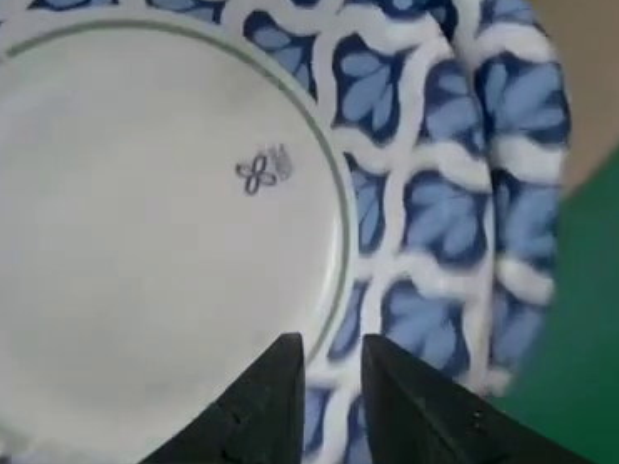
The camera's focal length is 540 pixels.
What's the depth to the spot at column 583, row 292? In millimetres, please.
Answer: About 223 mm
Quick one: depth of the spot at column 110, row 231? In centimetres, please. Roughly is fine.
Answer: About 16 cm
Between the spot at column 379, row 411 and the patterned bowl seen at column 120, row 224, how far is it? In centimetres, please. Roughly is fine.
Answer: About 10 cm
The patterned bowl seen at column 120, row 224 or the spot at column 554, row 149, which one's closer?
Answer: The spot at column 554, row 149
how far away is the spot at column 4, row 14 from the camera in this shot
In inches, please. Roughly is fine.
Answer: About 6 in
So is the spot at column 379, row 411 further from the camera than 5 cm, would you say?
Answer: Yep
